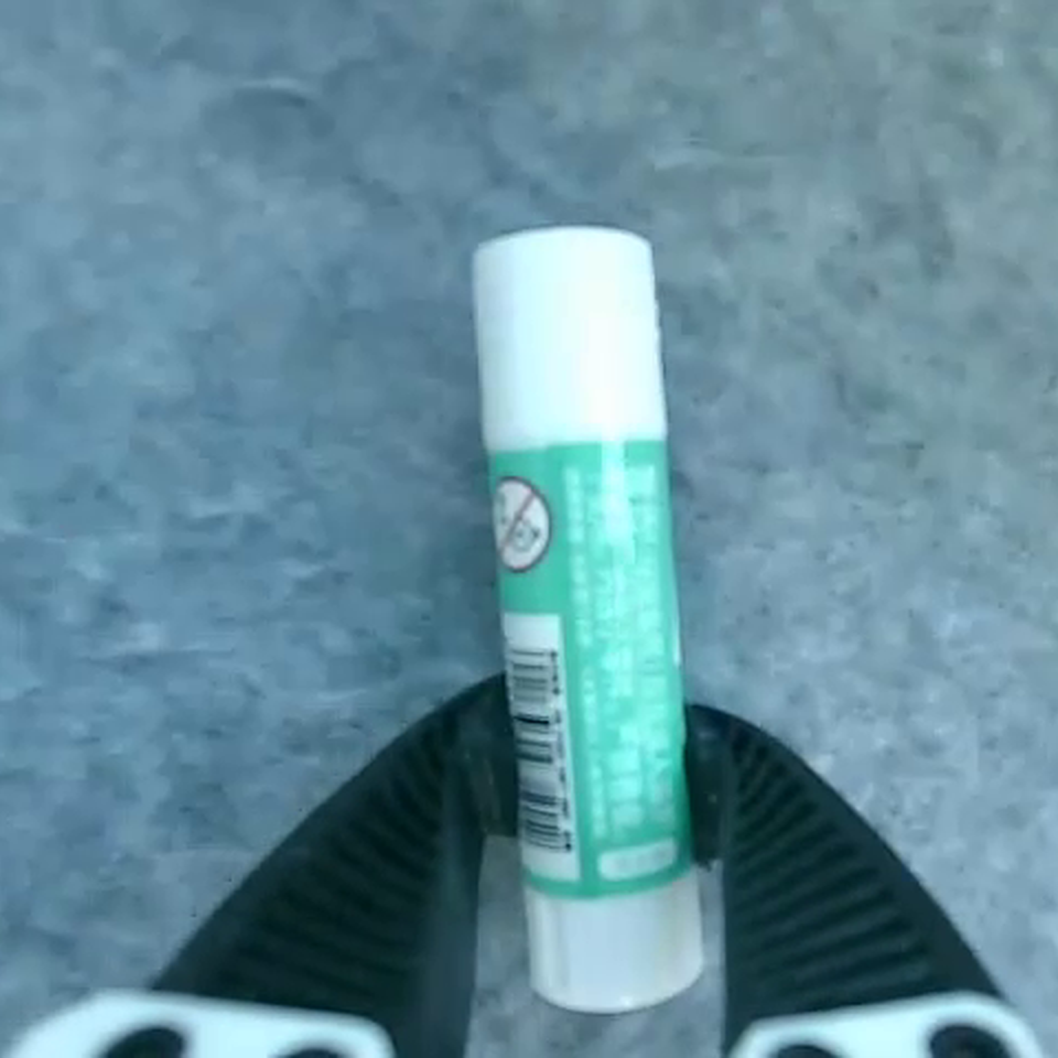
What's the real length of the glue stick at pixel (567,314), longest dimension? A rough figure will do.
85 millimetres.

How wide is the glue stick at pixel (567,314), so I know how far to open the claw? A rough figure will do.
19 millimetres.

